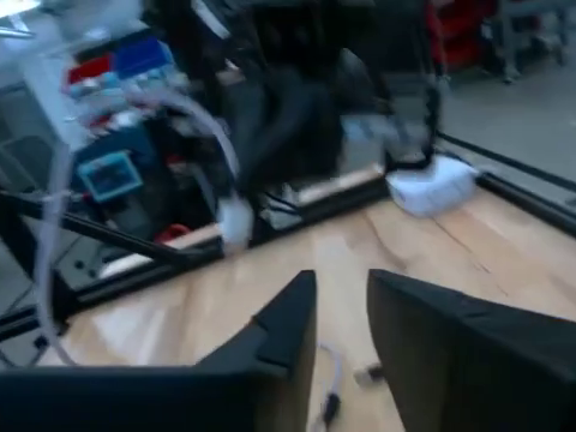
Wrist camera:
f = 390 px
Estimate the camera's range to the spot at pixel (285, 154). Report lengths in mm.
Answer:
211 mm
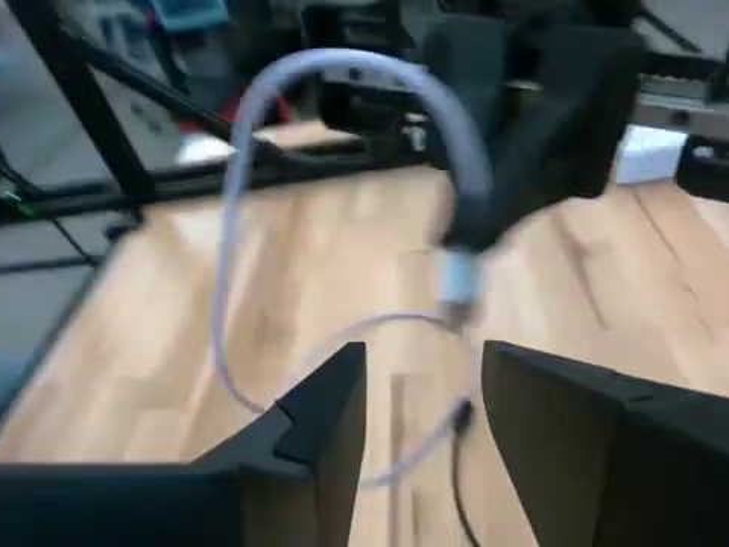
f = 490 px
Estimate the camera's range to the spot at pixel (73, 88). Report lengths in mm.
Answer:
597 mm
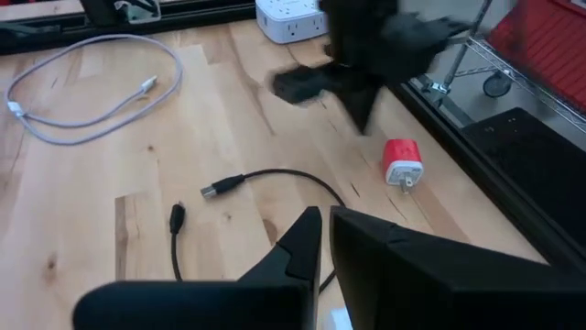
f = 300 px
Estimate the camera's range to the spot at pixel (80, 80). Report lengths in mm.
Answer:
411 mm
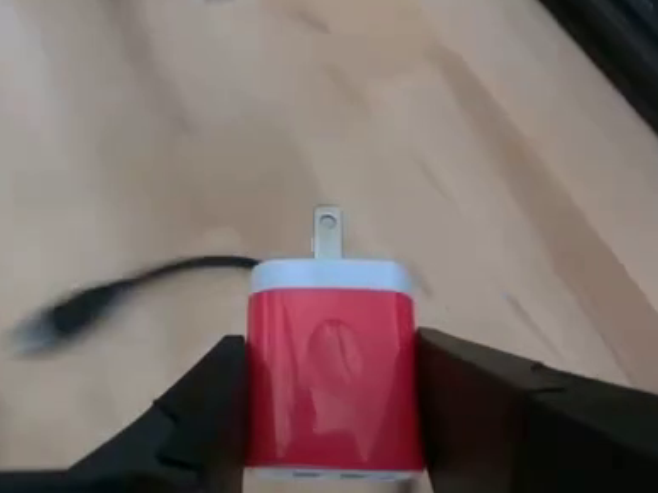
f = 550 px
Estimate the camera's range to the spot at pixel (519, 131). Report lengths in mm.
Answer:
254 mm
